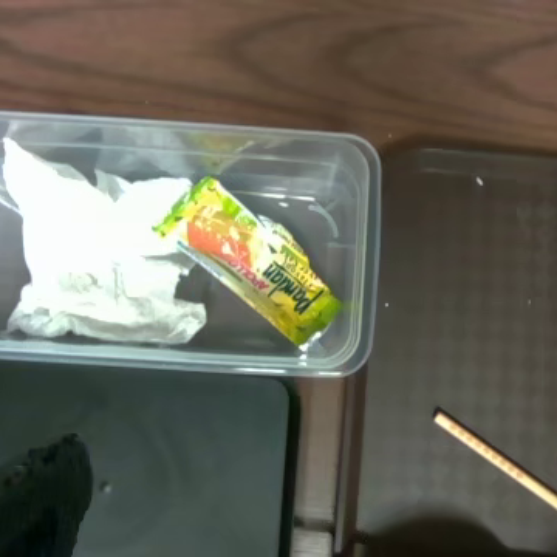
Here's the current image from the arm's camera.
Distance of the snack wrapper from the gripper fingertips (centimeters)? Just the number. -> 26.7
